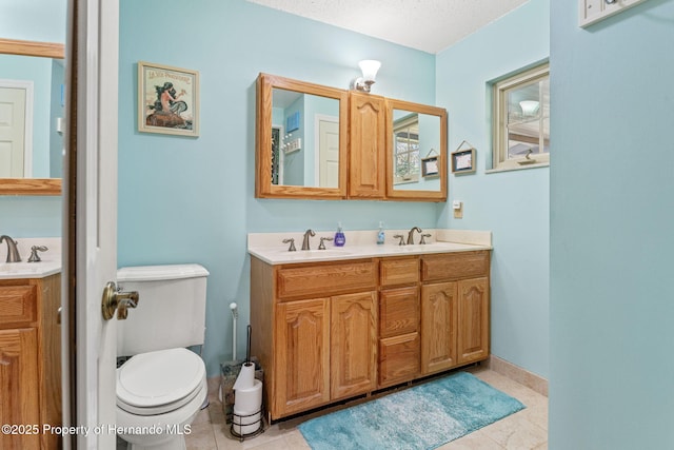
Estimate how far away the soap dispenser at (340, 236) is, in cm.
241.4
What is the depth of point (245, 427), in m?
1.68
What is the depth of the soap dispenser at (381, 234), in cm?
259.0
